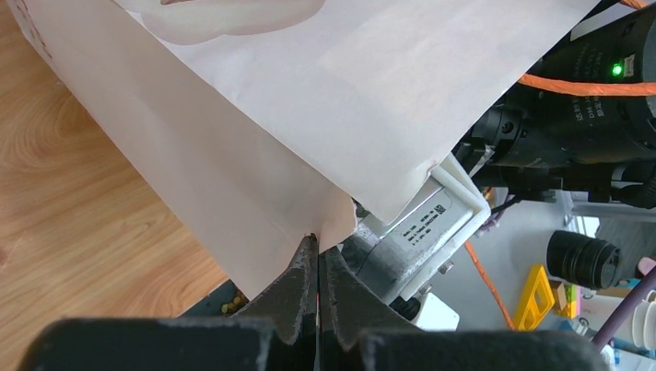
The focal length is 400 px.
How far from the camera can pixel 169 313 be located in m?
0.325

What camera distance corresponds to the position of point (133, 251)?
30.8 cm

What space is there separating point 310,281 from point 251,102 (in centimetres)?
5.8

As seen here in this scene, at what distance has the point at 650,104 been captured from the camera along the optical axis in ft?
0.437

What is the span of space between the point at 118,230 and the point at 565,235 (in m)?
0.758

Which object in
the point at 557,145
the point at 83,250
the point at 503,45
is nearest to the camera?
the point at 503,45

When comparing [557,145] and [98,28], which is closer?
[98,28]

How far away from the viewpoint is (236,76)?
126 millimetres

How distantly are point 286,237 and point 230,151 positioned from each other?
0.121ft

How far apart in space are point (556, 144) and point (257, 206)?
5.66 inches

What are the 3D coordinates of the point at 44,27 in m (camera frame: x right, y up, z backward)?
(-0.148, 0.083, -0.206)

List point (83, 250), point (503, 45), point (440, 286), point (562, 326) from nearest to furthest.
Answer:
1. point (503, 45)
2. point (83, 250)
3. point (440, 286)
4. point (562, 326)

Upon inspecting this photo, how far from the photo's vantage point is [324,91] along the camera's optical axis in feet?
0.412

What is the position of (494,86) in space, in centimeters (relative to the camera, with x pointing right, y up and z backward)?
(5.5, 3.2, -13.2)

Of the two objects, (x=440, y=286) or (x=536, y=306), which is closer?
(x=440, y=286)

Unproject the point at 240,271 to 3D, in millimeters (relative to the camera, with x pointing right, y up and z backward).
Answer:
(-40, -39, -181)

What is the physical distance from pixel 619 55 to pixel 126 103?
7.60 inches

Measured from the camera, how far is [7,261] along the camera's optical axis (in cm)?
26.0

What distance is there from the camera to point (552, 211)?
0.756 metres

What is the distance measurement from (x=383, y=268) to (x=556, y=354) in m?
0.098

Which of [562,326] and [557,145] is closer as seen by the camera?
[557,145]

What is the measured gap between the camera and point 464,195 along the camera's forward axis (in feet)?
0.465

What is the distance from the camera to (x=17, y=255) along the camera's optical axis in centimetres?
26.3
